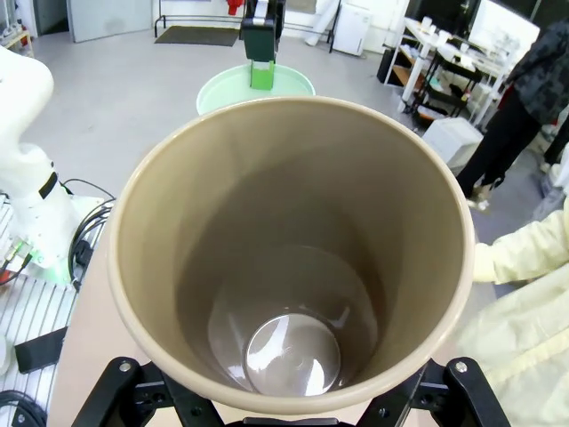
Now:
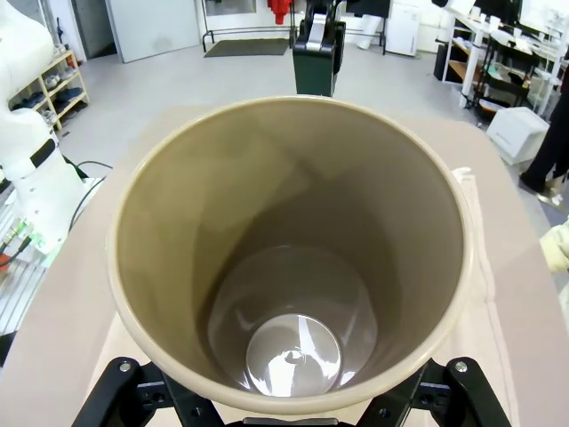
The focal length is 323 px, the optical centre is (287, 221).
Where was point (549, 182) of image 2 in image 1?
[477, 189]
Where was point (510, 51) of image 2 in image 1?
[454, 67]
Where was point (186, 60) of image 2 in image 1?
[137, 45]
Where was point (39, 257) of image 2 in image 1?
[37, 270]
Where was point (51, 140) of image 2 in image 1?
[54, 173]
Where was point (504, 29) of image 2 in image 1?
[452, 43]
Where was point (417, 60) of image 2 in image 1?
[362, 60]
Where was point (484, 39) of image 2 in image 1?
[431, 52]
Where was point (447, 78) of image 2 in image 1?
[389, 81]
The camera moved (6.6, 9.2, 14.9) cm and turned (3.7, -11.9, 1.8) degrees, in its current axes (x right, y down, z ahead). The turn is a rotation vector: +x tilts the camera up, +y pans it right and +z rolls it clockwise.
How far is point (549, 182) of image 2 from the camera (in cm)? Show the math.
Same point in image 1: (477, 189)
Lens distortion: too large to triangulate
Depth by eye ≈ 157.2 cm
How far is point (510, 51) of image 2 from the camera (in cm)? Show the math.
Same point in image 1: (454, 67)
Lens distortion: too large to triangulate
Depth by eye ≈ 160.3 cm
